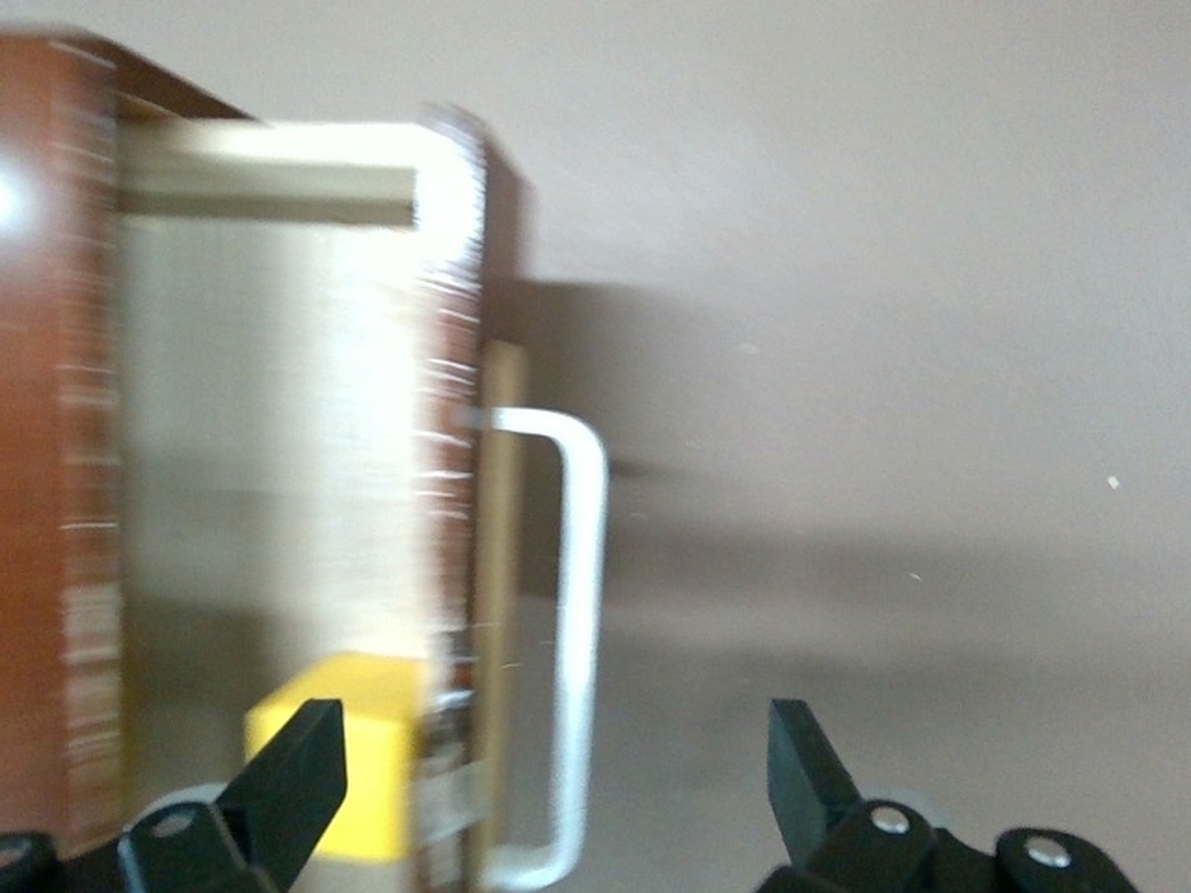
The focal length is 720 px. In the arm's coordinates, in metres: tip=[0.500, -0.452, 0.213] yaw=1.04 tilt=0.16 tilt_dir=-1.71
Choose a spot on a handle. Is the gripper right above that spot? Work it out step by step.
Handle: pixel (514, 866)
Spot straight below the gripper: (643, 509)
Offset right in the image ~ -0.039 m
Offset up in the image ~ -0.111 m
Image right, in the arm's axes = (cos(yaw), sin(yaw)) = (cos(1.04), sin(1.04)) = (0.506, 0.862)
Image up, in the arm's axes = (-sin(yaw), cos(yaw)) = (-0.862, 0.506)
Move = offset right * image right + offset up * image up = -0.039 * (0.506, 0.862) + (-0.111) * (-0.862, 0.506) = (0.076, -0.090) m
New position = tip + move = (0.500, -0.452) + (0.076, -0.090) = (0.576, -0.542) m
Length of the move = sqrt(0.076**2 + (-0.090)**2) = 0.118 m
Lined up (within 0.02 m)? 0.118 >= 0.02, so no
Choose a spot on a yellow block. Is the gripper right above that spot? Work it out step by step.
Yellow block: pixel (378, 689)
Spot straight below the gripper: (643, 509)
Offset right in the image ~ -0.074 m
Offset up in the image ~ -0.025 m
Image right, in the arm's axes = (cos(yaw), sin(yaw)) = (cos(1.04), sin(1.04)) = (0.506, 0.862)
Image up, in the arm's axes = (-sin(yaw), cos(yaw)) = (-0.862, 0.506)
Move = offset right * image right + offset up * image up = -0.074 * (0.506, 0.862) + (-0.025) * (-0.862, 0.506) = (-0.016, -0.076) m
New position = tip + move = (0.500, -0.452) + (-0.016, -0.076) = (0.484, -0.528) m
Length of the move = sqrt((-0.016)**2 + (-0.076)**2) = 0.078 m
Lined up (within 0.02 m)? 0.078 >= 0.02, so no
